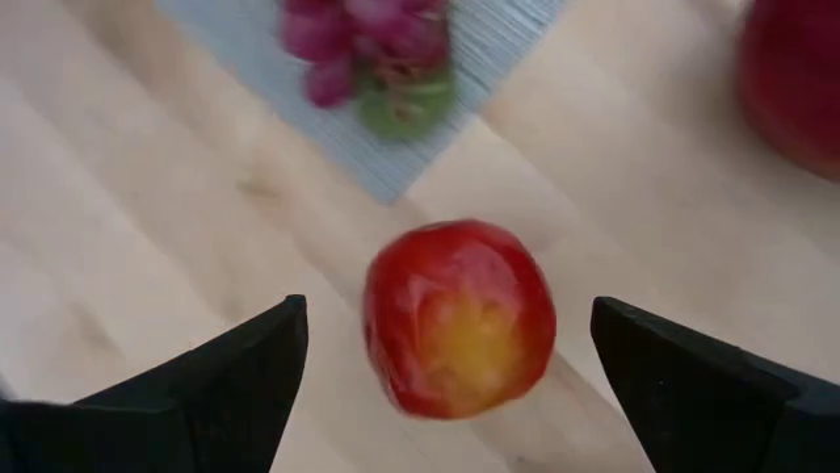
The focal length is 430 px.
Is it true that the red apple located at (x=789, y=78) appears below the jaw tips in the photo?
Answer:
No.
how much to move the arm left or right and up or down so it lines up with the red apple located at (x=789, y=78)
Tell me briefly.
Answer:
9.1 cm to the right and 5.6 cm up should do it.
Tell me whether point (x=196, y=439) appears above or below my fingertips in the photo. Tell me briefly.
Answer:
In the photo, point (x=196, y=439) is below the fingertips.
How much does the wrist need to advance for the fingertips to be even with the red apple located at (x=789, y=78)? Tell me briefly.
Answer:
Estimated 2.8 cm.
